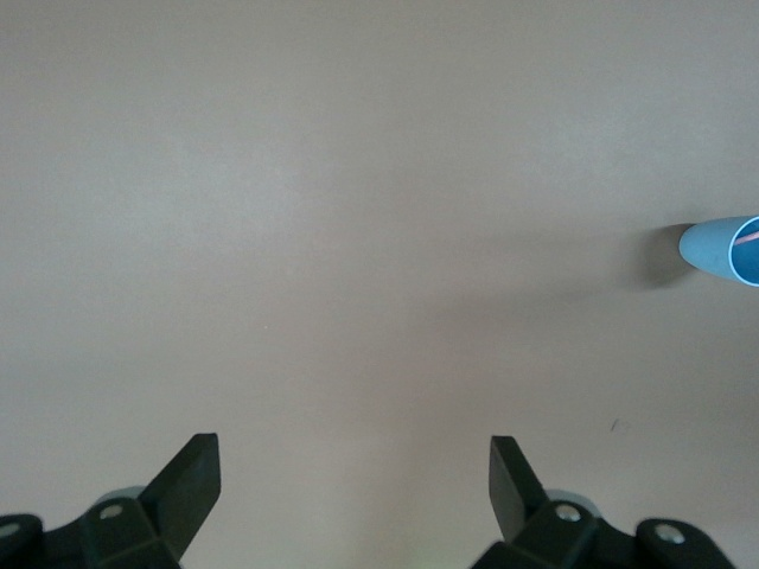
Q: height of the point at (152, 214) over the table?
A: around 0.0 centimetres
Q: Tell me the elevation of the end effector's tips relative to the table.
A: around 44.3 centimetres
